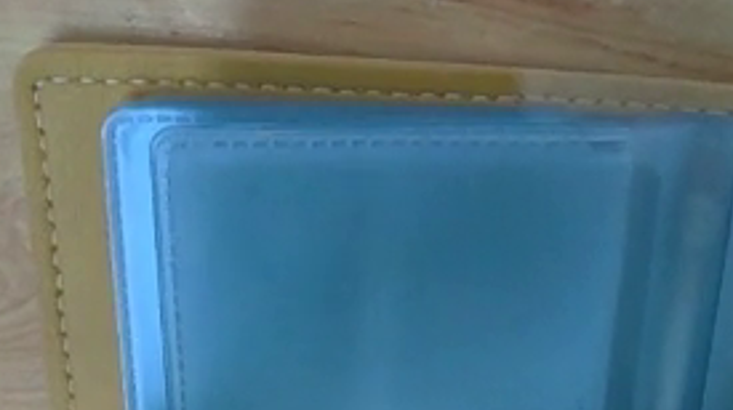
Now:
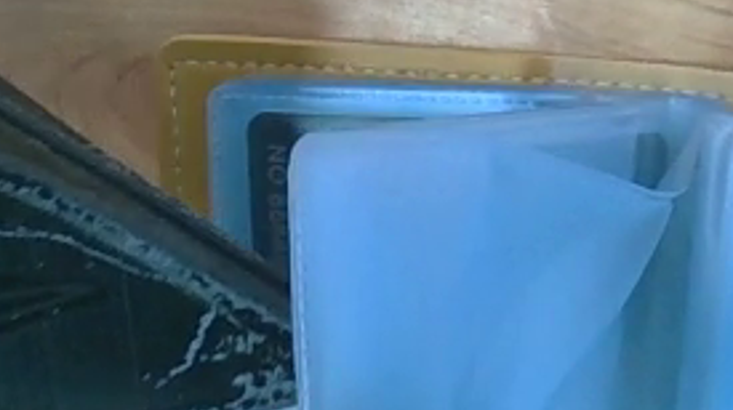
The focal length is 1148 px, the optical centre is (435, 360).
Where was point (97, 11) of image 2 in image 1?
out of view
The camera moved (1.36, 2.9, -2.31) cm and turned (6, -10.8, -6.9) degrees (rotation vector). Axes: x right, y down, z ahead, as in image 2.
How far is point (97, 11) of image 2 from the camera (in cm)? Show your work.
Same point in image 1: out of view, so can't triangulate
Depth by eye ≈ 17.5 cm
